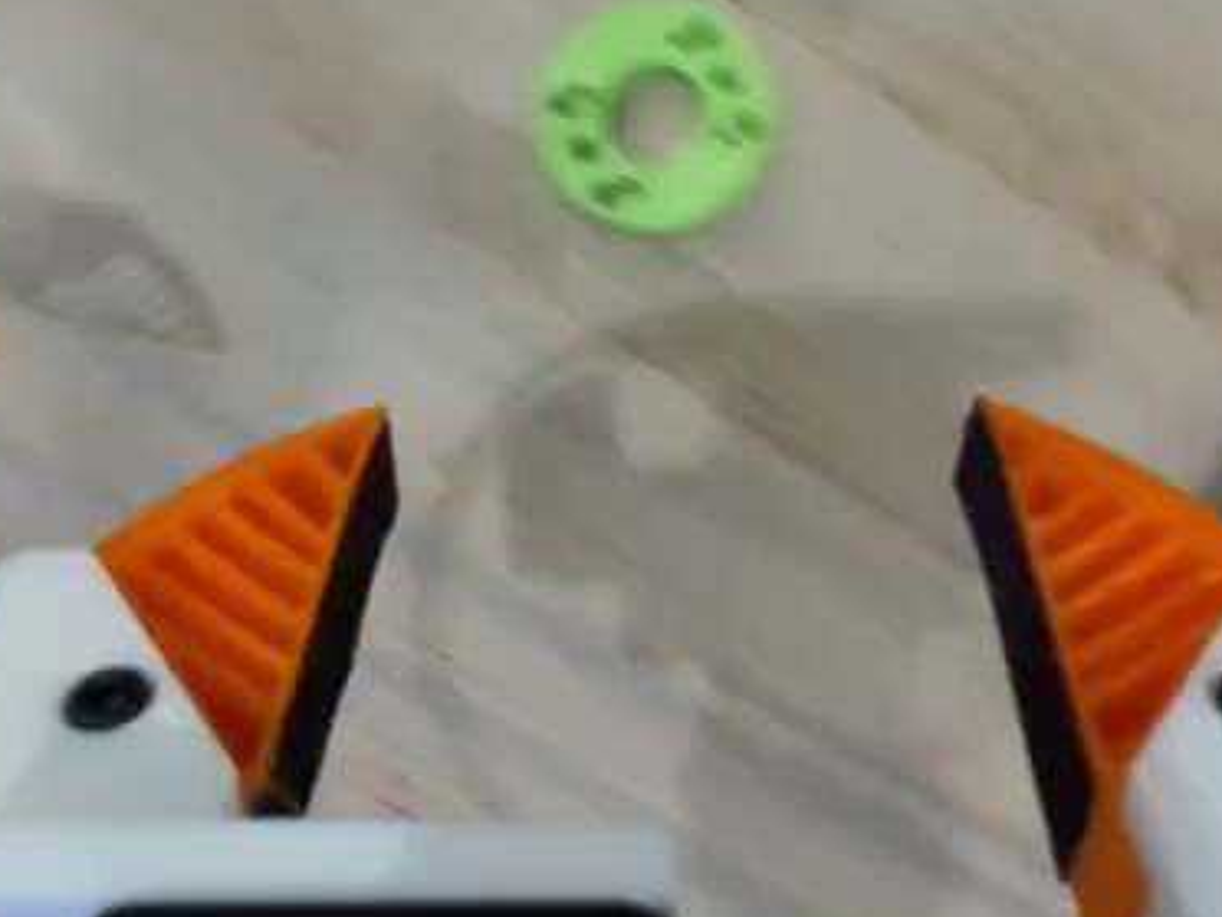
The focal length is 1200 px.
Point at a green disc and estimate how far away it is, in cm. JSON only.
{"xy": [648, 37], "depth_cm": 44.1}
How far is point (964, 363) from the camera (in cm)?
46.9
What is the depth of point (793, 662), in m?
0.473
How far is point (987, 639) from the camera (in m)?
0.474
